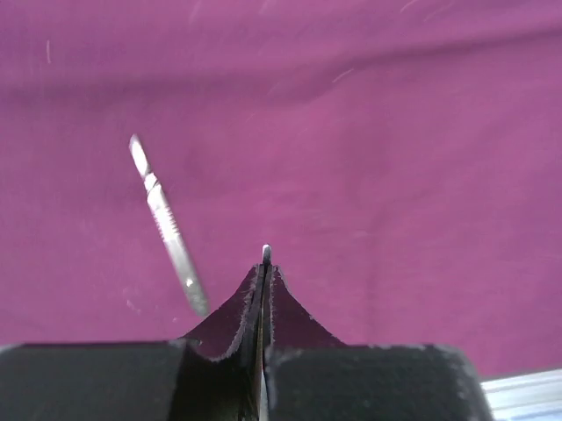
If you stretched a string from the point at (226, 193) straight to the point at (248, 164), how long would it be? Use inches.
0.9 inches
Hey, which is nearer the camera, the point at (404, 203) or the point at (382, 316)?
The point at (404, 203)
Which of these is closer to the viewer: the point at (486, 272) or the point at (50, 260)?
The point at (50, 260)
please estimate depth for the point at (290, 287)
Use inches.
10.0 inches
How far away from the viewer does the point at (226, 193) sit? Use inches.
8.5 inches
